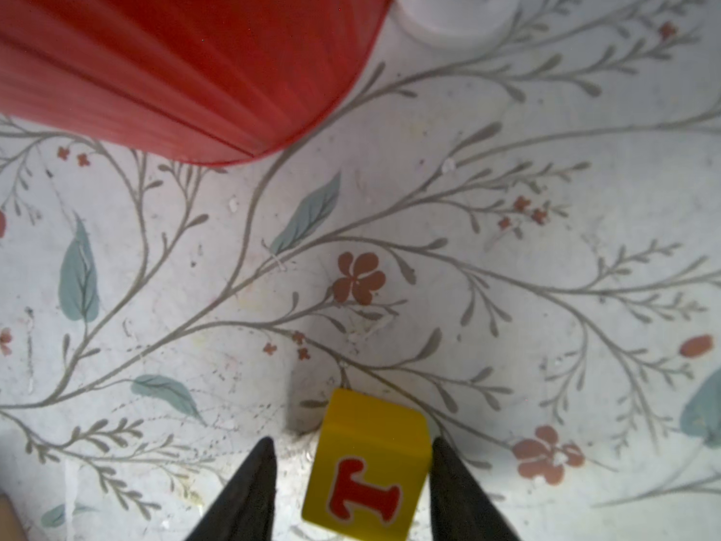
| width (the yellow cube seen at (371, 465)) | 1.1 inches |
